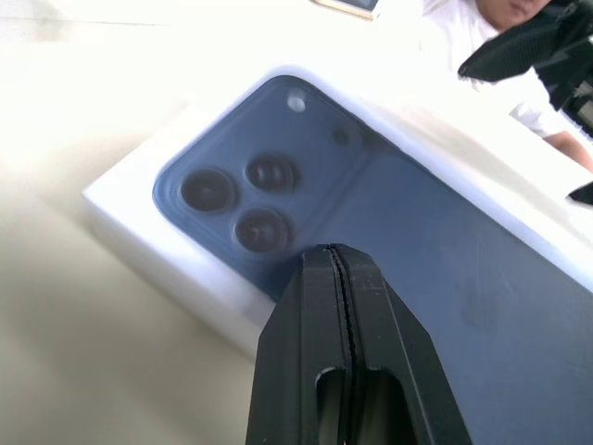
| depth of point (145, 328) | 101 mm |
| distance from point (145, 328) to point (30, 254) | 40 mm |
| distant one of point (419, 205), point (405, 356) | Point (419, 205) |
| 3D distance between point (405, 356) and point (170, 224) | 67 mm |
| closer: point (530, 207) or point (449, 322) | Point (449, 322) |
